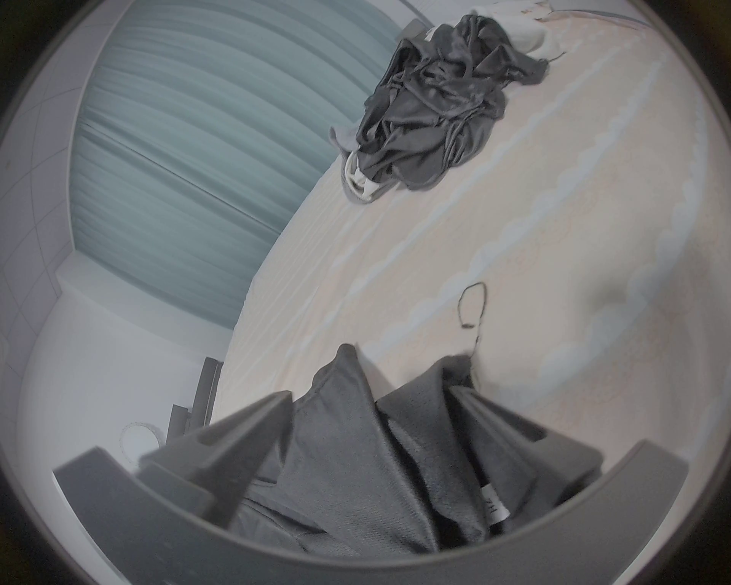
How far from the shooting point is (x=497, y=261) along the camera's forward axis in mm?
111

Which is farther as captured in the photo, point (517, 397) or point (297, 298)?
point (297, 298)

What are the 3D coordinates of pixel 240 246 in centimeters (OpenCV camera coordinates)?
(-111.4, -40.7, 155.5)

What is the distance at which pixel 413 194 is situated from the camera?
21.6cm

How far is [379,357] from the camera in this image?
15.2 centimetres

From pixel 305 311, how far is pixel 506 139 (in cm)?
33.9

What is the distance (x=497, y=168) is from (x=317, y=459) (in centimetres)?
28.9

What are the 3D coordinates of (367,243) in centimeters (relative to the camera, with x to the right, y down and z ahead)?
(0.3, -6.1, 24.5)

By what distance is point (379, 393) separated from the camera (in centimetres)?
13.7

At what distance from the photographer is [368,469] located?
95 millimetres

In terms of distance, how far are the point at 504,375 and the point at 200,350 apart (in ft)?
9.284

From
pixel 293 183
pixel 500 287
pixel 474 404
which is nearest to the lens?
pixel 474 404

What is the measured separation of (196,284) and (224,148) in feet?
4.667

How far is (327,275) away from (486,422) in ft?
0.883

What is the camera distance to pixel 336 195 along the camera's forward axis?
0.496 m

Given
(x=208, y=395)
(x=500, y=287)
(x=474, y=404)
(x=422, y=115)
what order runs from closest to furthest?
(x=474, y=404) < (x=500, y=287) < (x=422, y=115) < (x=208, y=395)

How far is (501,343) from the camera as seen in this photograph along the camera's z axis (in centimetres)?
9.1

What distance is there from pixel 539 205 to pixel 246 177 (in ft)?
5.436

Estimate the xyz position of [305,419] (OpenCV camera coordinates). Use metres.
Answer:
(-0.057, 0.122, 0.166)

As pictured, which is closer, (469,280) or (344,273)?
(469,280)

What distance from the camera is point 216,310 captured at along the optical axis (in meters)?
2.043

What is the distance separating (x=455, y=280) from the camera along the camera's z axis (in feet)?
0.426
